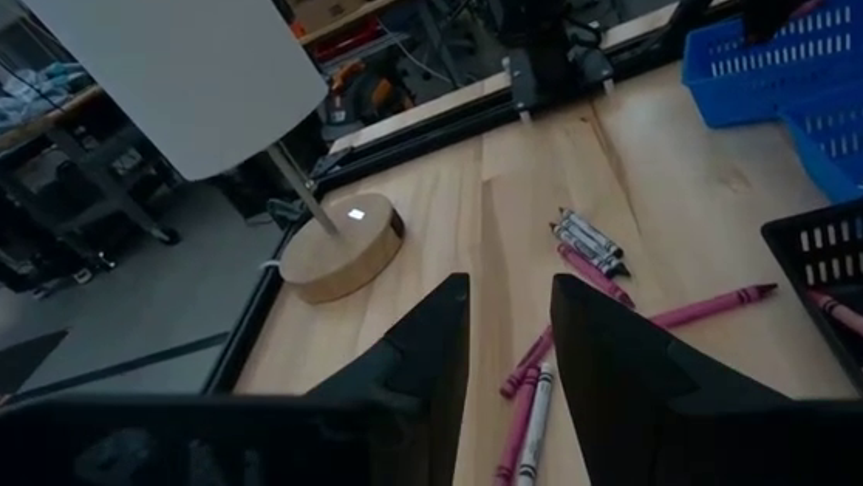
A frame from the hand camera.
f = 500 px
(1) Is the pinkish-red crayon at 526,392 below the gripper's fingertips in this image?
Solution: Yes
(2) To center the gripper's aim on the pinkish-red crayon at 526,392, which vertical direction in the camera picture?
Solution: Down
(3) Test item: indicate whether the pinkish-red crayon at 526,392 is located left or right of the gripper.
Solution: Right
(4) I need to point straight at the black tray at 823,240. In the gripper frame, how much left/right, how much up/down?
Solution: Right 0.189 m, then down 0.056 m
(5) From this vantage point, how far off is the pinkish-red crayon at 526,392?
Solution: 0.324 m
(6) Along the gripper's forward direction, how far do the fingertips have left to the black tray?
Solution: 0.163 m
